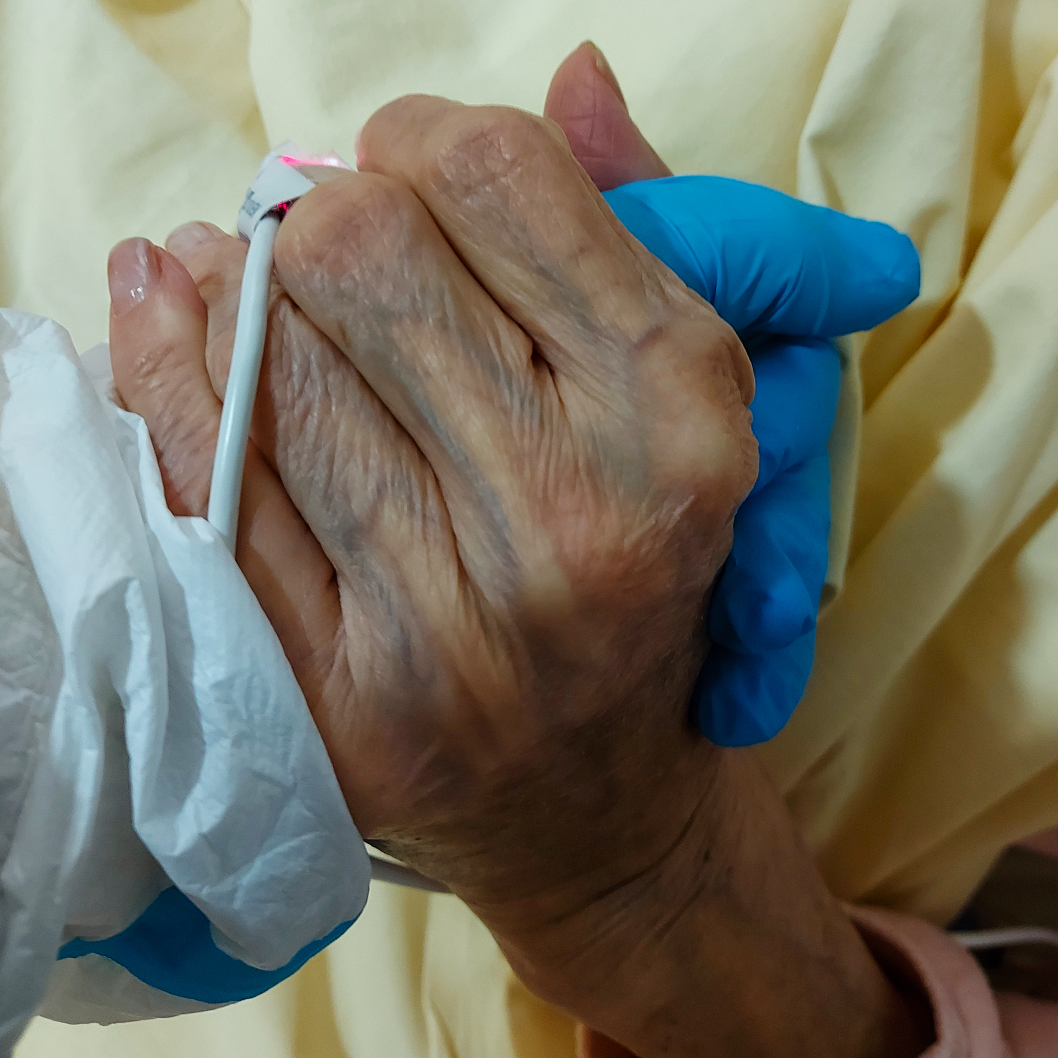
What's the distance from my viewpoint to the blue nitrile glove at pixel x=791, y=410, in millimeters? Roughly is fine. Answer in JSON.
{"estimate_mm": 217}
